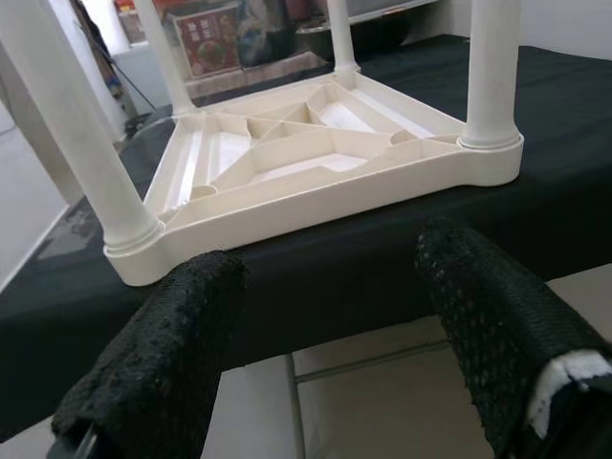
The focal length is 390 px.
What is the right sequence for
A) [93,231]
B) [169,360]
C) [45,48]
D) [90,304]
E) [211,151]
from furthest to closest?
[211,151]
[93,231]
[90,304]
[45,48]
[169,360]

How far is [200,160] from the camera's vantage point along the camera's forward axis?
51.4 centimetres

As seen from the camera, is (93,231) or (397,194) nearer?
(397,194)

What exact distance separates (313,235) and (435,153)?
14.7cm

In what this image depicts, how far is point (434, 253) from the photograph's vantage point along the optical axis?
94mm

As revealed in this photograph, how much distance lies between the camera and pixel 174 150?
1.884ft

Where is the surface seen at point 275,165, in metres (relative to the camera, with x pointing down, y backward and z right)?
(-0.077, -0.472, -0.042)

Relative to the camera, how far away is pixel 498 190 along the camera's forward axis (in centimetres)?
32.2

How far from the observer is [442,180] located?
0.323 metres

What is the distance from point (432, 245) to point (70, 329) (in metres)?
0.311

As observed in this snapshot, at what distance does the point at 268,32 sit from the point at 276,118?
33.25 inches

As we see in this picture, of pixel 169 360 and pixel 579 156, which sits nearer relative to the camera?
pixel 169 360

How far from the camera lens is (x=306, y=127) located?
50.9cm

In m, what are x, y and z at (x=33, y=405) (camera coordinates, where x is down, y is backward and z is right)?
(0.143, -0.319, -0.226)

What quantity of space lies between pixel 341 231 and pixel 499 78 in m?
0.165

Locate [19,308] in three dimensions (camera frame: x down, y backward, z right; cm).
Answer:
(6.4, -31.8, -23.8)

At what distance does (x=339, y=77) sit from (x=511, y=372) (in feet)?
2.428

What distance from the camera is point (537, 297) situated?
0.066 metres

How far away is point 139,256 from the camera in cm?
28.3

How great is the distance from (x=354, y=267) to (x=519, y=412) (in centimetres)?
25.5

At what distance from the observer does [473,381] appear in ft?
0.254

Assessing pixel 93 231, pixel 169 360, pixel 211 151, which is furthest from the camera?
pixel 211 151

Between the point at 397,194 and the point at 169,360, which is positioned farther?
the point at 397,194
